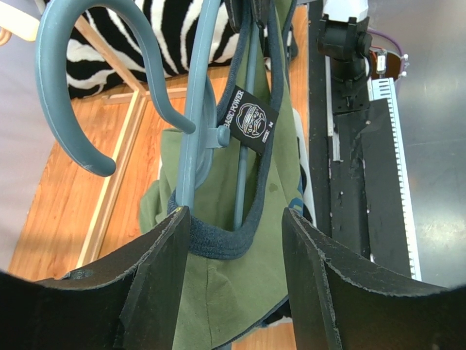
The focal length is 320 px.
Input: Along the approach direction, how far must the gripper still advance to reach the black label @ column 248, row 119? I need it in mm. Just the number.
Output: 100
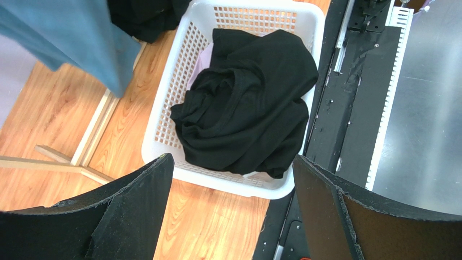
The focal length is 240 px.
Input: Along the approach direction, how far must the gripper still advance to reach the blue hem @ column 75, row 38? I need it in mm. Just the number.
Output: 286
